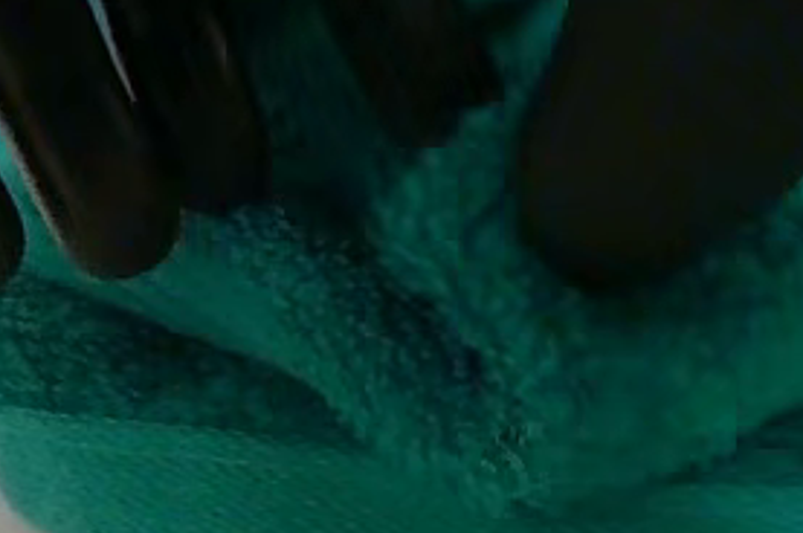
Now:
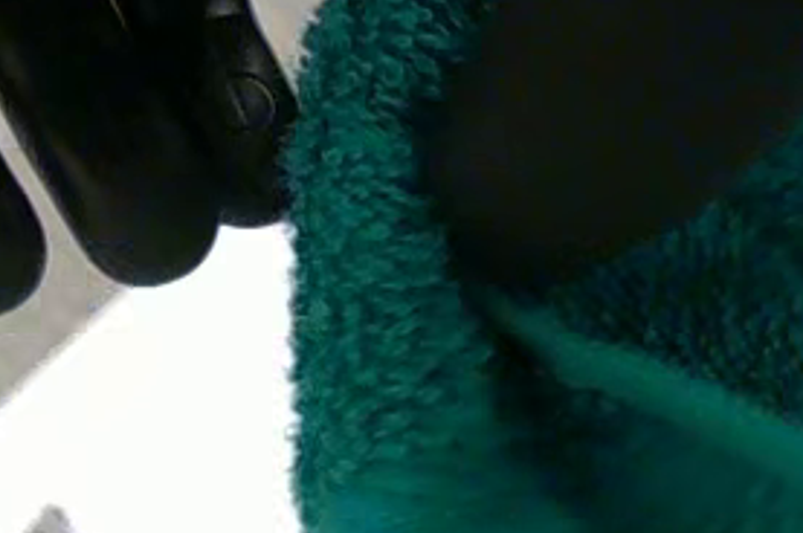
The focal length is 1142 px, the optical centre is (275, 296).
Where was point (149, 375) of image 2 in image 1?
out of view
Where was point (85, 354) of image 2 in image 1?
out of view
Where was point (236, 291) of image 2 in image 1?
out of view
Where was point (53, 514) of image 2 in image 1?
out of view
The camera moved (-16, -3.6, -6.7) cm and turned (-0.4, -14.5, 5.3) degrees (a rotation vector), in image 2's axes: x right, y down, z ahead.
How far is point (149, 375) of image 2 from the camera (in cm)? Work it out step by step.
Match in image 1: out of view, so can't triangulate
Depth by eye ≈ 59.3 cm
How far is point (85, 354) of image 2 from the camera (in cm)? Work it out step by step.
Match in image 1: out of view, so can't triangulate
Depth by eye ≈ 67.0 cm
